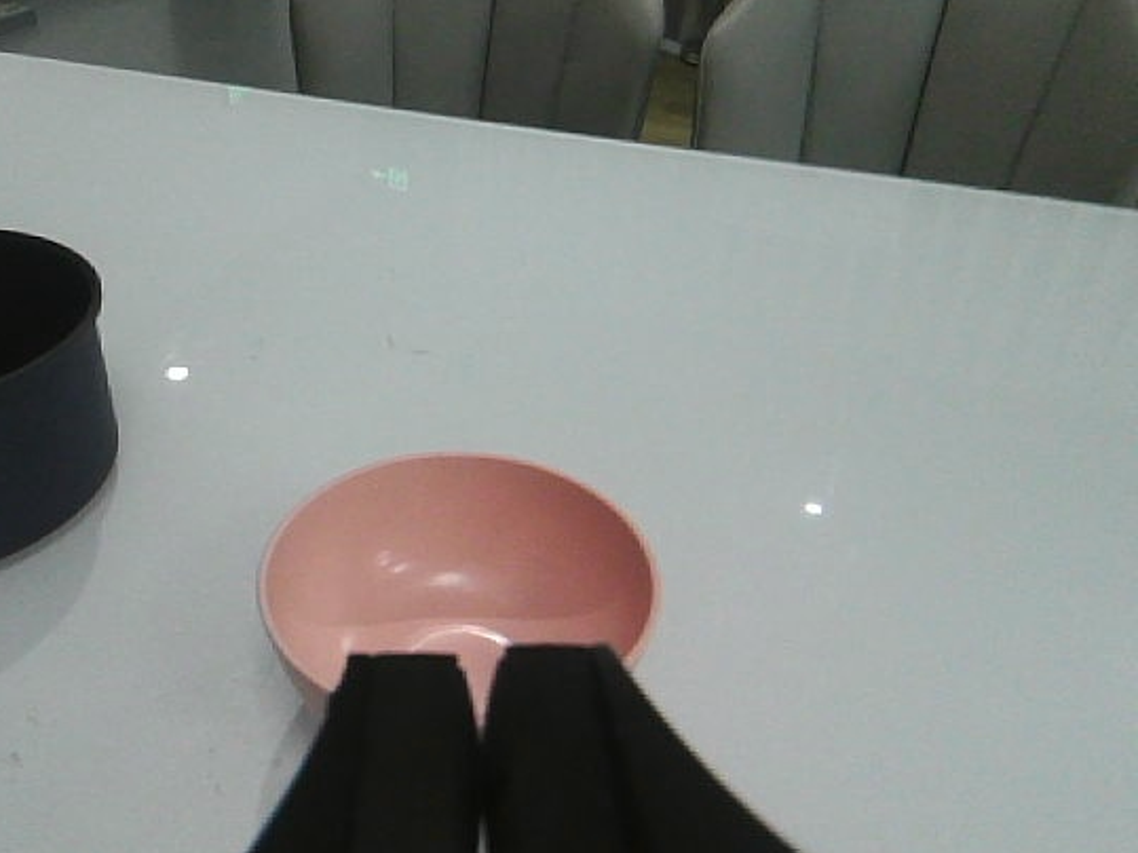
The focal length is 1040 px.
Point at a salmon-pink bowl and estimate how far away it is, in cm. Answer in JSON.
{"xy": [461, 562], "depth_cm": 40.8}
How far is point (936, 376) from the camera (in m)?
0.561
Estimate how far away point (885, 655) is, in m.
0.398
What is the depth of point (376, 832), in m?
0.083
